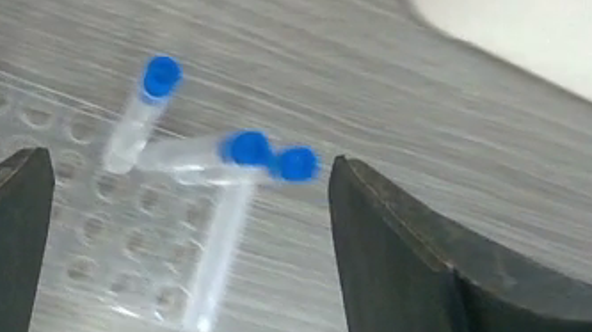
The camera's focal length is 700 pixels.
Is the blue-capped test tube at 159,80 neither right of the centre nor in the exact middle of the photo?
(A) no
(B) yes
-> (B)
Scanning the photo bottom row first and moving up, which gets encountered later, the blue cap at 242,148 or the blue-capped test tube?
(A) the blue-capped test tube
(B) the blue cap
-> (A)
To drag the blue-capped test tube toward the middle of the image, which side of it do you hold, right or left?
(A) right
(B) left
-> (A)
